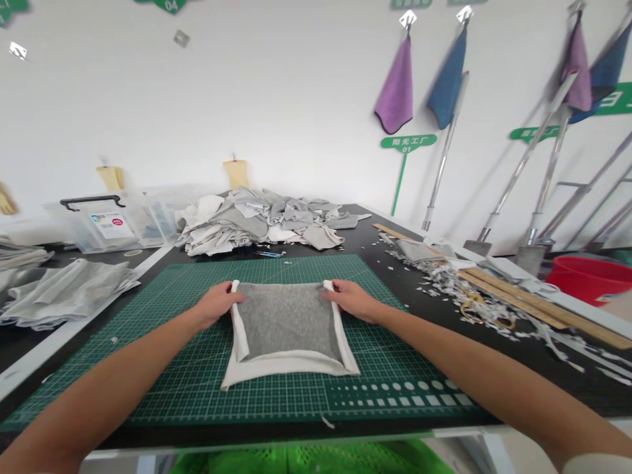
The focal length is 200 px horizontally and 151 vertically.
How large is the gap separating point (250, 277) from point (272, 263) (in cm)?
9.4

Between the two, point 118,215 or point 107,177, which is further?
point 107,177

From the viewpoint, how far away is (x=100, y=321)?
0.36 metres

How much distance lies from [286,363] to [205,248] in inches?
20.75

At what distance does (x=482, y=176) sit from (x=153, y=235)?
78.36 inches

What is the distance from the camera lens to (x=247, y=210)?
0.72m

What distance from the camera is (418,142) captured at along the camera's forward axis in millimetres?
1308

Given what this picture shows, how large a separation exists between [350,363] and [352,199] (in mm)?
1276

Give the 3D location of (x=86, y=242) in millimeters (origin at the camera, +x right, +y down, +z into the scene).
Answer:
(-1000, 30, 714)

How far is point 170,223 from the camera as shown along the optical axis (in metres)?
0.79

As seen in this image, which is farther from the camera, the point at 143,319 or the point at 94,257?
the point at 94,257

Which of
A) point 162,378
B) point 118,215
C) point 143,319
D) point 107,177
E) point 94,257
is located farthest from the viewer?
point 107,177

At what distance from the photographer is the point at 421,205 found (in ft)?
5.04

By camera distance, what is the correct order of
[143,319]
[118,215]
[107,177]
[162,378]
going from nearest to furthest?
[162,378]
[143,319]
[118,215]
[107,177]

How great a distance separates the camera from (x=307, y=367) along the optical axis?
0.992 feet

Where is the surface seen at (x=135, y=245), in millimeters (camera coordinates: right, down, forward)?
(-837, 51, 803)

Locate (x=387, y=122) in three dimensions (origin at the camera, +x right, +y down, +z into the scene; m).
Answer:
(0.373, -0.814, 1.168)

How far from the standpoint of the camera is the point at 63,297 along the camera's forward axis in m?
0.39

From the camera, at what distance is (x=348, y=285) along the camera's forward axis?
16.07 inches

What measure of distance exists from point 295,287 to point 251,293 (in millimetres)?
94

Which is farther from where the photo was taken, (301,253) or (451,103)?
(451,103)

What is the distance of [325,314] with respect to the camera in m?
0.39

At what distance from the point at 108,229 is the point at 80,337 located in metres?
0.57
